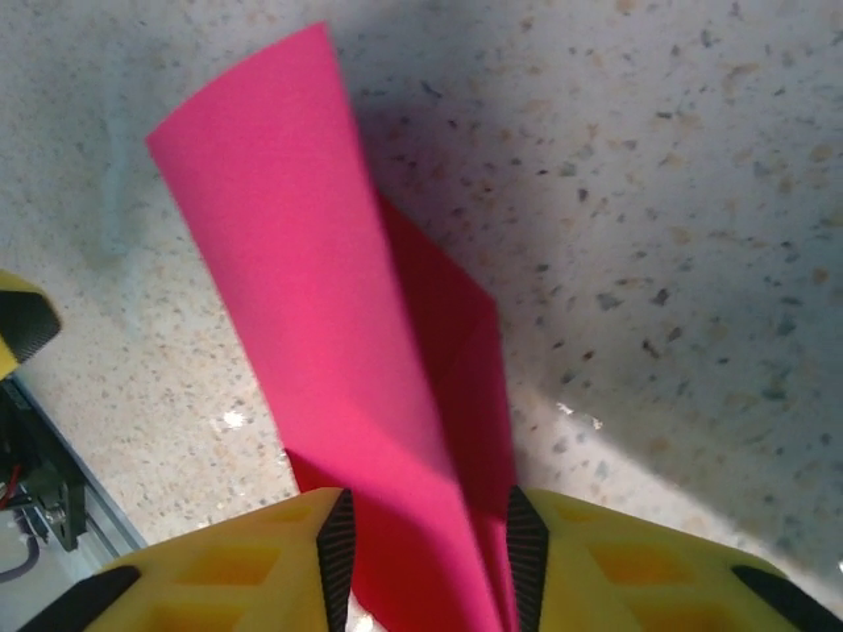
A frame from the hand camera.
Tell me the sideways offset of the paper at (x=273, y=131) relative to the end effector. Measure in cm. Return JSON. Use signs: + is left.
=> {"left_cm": 2.9}
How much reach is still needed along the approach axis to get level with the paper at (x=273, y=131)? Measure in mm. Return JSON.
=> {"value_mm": 32}
